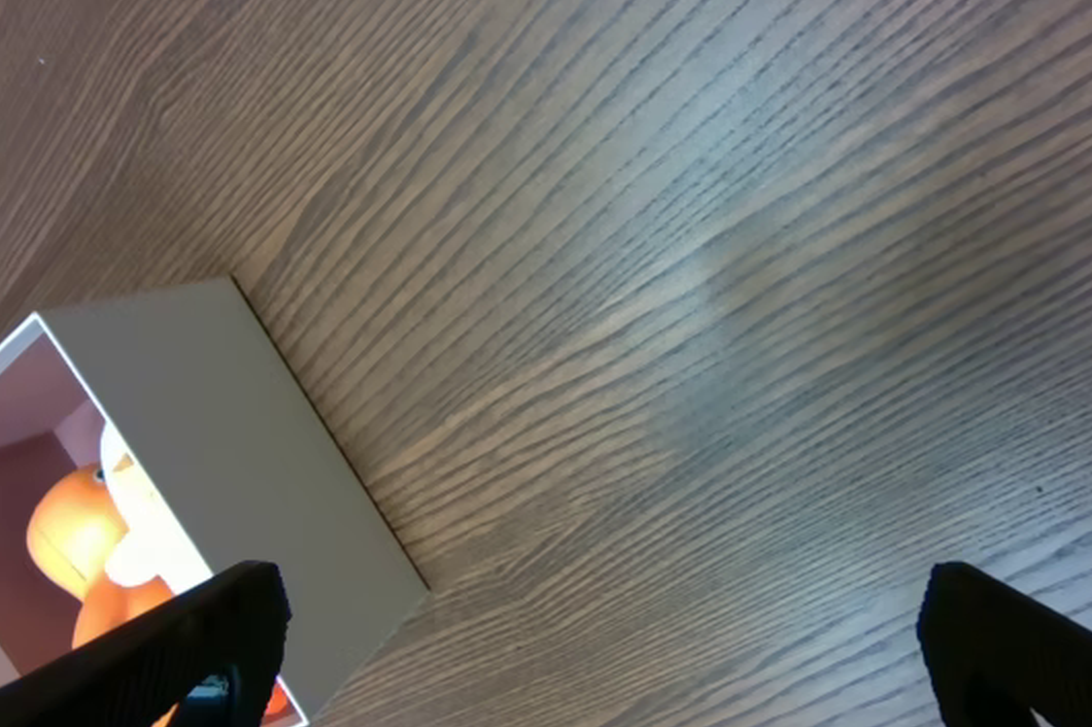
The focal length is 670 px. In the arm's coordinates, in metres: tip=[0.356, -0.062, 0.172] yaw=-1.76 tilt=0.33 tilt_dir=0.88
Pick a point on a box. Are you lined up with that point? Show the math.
Box: pixel (157, 367)
Going straight down, the gripper lands at: (730, 327)
Error right in the picture ≈ -0.224 m
Error up in the picture ≈ -0.020 m
Picture right, in the arm's axes = (cos(yaw), sin(yaw)) = (cos(-1.76), sin(-1.76)) = (-0.188, -0.982)
Picture up, in the arm's axes = (-sin(yaw), cos(yaw)) = (0.982, -0.188)
Move = error right * picture right + error up * picture up = -0.224 * (-0.188, -0.982) + (-0.020) * (0.982, -0.188) = (0.022, 0.224) m
Target = tip + move = (0.356, -0.062) + (0.022, 0.224) = (0.378, 0.162) m
Length of the move = sqrt(0.022^2 + 0.224^2) = 0.225 m
Lined up (within 0.02 m)? 0.225 >= 0.02, so no
